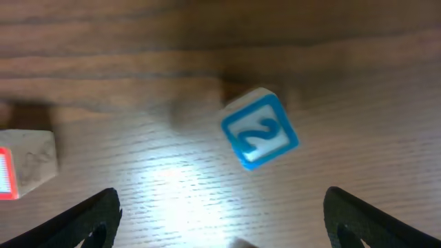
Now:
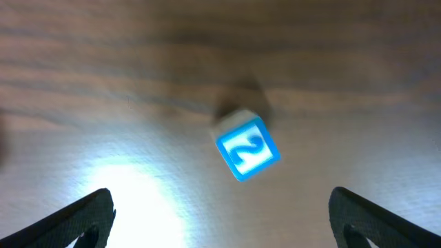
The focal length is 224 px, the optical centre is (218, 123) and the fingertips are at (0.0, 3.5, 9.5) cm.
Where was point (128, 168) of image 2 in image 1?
[161, 153]
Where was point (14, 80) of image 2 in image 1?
[54, 72]
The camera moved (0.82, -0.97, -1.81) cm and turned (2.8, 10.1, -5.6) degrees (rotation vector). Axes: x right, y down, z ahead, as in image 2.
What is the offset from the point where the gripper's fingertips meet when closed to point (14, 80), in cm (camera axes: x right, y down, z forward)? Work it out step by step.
In image 1: (54, 72)
Lens distortion: small
Without the rotation = (54, 72) rotated by (-2.8, -10.1, 5.6) degrees = (-7, 56)
Parallax in y = 56 - 80 = -24 px
Pixels from centre = 56 - 123 = -67 px
Depth = (focal length * move down - pixels from centre * move ahead) / parallax = (224 * (-0.97) - (-67) * (-1.81)) / (-24) = (-217.28 - 121.27) / (-24) = -338.55 / (-24) = 14.1 cm
Right of the camera ≈ -13.0 cm
Down from the camera ≈ -2.7 cm
From the fingertips = (right, down, depth) - fingertips = (-13.0, -2.7, 14.1) - (0.0, 3.5, 9.5) = (-13.0, -6.2, 4.6) cm
Between the fingers? no
